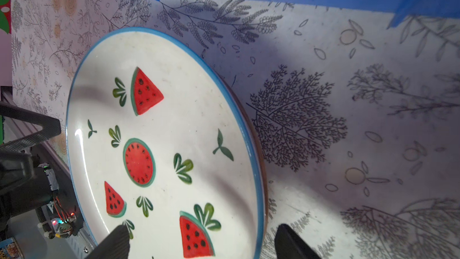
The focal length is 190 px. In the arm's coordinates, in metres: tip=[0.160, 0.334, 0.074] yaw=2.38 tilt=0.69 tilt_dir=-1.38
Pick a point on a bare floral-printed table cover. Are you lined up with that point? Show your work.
Bare floral-printed table cover: at (357, 95)
Where the gripper would land, going straight down: (227, 210)
Gap right in the picture ~ 0.063 m
Gap up in the picture ~ 0.066 m
Picture right, in the arm's axes = (cos(yaw), sin(yaw)) = (cos(2.38), sin(2.38)) = (-0.724, 0.690)
Picture up, in the arm's axes = (-sin(yaw), cos(yaw)) = (-0.690, -0.724)
Move = gap right * picture right + gap up * picture up = 0.063 * (-0.724, 0.690) + 0.066 * (-0.690, -0.724) = (-0.091, -0.004) m
Goal = tip + move = (0.160, 0.334) + (-0.091, -0.004) = (0.069, 0.330) m
Length of the move = sqrt((-0.091)**2 + (-0.004)**2) = 0.091 m
Lined up (within 0.02 m)? 0.091 >= 0.02, so no
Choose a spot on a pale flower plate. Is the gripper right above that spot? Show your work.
Pale flower plate: at (163, 151)
Where the gripper would land, going straight down: (227, 210)
Gap right in the picture ~ -0.053 m
Gap up in the picture ~ 0.030 m
Picture right, in the arm's axes = (cos(yaw), sin(yaw)) = (cos(2.38), sin(2.38)) = (-0.724, 0.690)
Picture up, in the arm's axes = (-sin(yaw), cos(yaw)) = (-0.690, -0.724)
Move = gap right * picture right + gap up * picture up = -0.053 * (-0.724, 0.690) + 0.030 * (-0.690, -0.724) = (0.018, -0.058) m
Goal = tip + move = (0.160, 0.334) + (0.018, -0.058) = (0.178, 0.276) m
Length of the move = sqrt(0.018**2 + (-0.058)**2) = 0.061 m
Lined up (within 0.02 m)? 0.061 >= 0.02, so no
